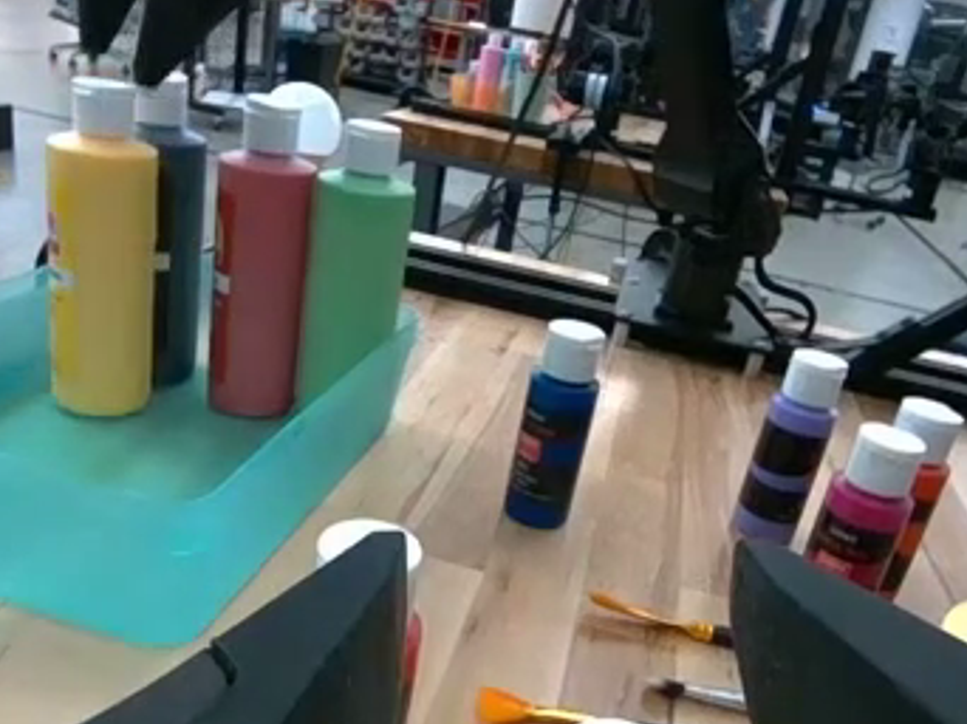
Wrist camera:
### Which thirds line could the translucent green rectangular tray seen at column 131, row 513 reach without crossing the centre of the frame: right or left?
left

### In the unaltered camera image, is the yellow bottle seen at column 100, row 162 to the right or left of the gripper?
left

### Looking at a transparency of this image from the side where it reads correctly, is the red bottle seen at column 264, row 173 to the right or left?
left

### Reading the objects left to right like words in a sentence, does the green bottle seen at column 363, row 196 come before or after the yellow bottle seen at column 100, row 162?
after

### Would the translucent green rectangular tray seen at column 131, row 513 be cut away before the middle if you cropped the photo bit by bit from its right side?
no

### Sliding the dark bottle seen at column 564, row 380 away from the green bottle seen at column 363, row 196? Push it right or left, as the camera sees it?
right

